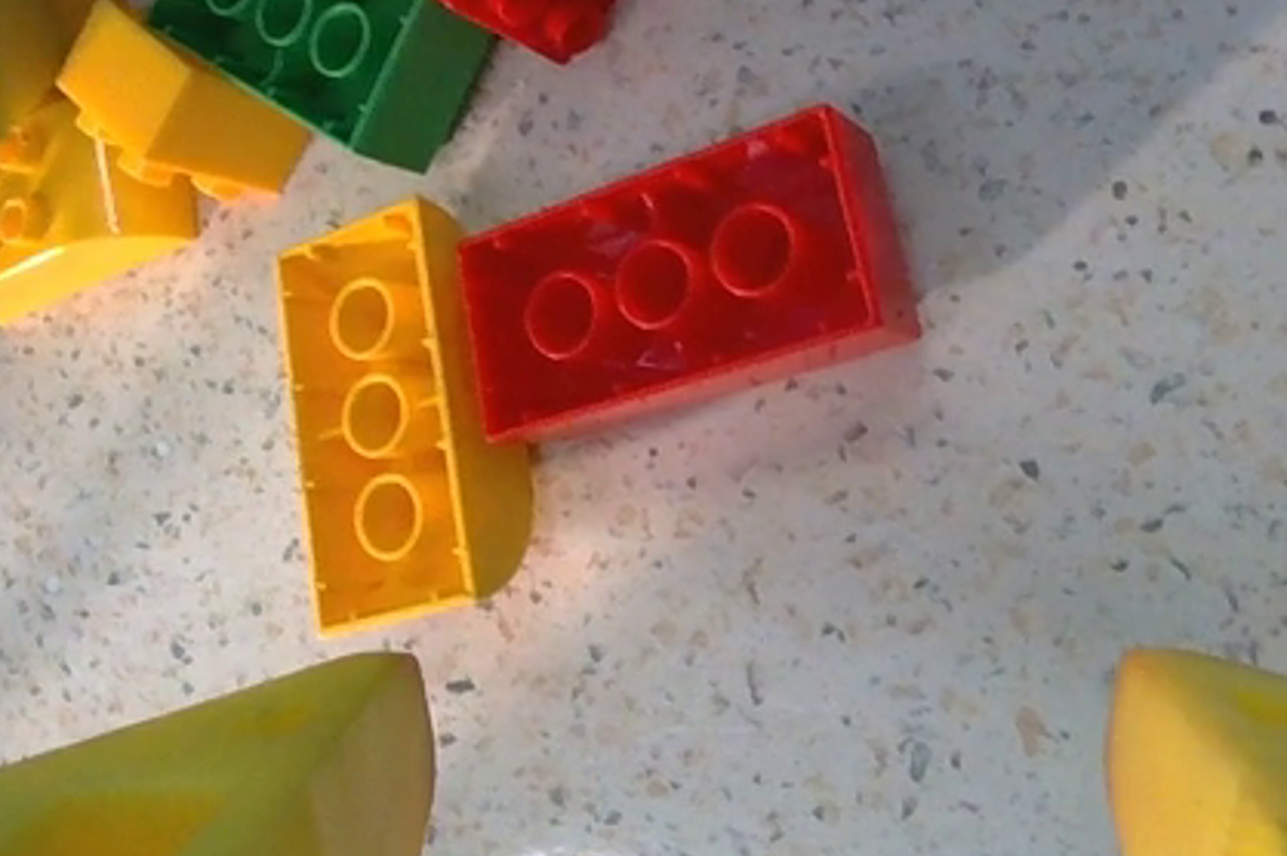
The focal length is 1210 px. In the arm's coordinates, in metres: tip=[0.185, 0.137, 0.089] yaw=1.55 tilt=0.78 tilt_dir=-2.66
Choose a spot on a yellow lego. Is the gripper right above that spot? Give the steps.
Yellow lego: at (420, 509)
Spot straight below the gripper: (1019, 626)
Error right in the image ≈ -0.084 m
Error up in the image ≈ 0.016 m
Image right, in the arm's axes = (cos(yaw), sin(yaw)) = (cos(1.55), sin(1.55)) = (0.021, 1.000)
Image up, in the arm's axes = (-sin(yaw), cos(yaw)) = (-1.000, 0.021)
Move = error right × image right + error up × image up = -0.084 × (0.021, 1.000) + 0.016 × (-1.000, 0.021) = (-0.018, -0.084) m
New position = tip + move = (0.185, 0.137) + (-0.018, -0.084) = (0.167, 0.053) m
Length of the move = √((-0.018)² + (-0.084)²) = 0.086 m
Lined up (within 0.02 m)? 0.086 ≥ 0.02, so no
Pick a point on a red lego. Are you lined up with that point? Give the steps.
Red lego: at (740, 263)
Spot straight below the gripper: (1019, 626)
Error right in the image ≈ -0.031 m
Error up in the image ≈ 0.049 m
Image right, in the arm's axes = (cos(yaw), sin(yaw)) = (cos(1.55), sin(1.55)) = (0.021, 1.000)
Image up, in the arm's axes = (-sin(yaw), cos(yaw)) = (-1.000, 0.021)
Move = error right × image right + error up × image up = -0.031 × (0.021, 1.000) + 0.049 × (-1.000, 0.021) = (-0.050, -0.030) m
New position = tip + move = (0.185, 0.137) + (-0.050, -0.030) = (0.135, 0.107) m
Length of the move = √((-0.050)² + (-0.030)²) = 0.058 m
Lined up (within 0.02 m)? 0.058 ≥ 0.02, so no
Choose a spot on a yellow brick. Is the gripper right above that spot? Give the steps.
Yellow brick: at (152, 100)
Spot straight below the gripper: (1019, 626)
Error right in the image ≈ -0.139 m
Error up in the image ≈ 0.087 m
Image right, in the arm's axes = (cos(yaw), sin(yaw)) = (cos(1.55), sin(1.55)) = (0.021, 1.000)
Image up, in the arm's axes = (-sin(yaw), cos(yaw)) = (-1.000, 0.021)
Move = error right × image right + error up × image up = -0.139 × (0.021, 1.000) + 0.087 × (-1.000, 0.021) = (-0.090, -0.137) m
New position = tip + move = (0.185, 0.137) + (-0.090, -0.137) = (0.095, 0.000) m
Length of the move = √((-0.090)² + (-0.137)²) = 0.164 m
Lined up (within 0.02 m)? 0.164 ≥ 0.02, so no
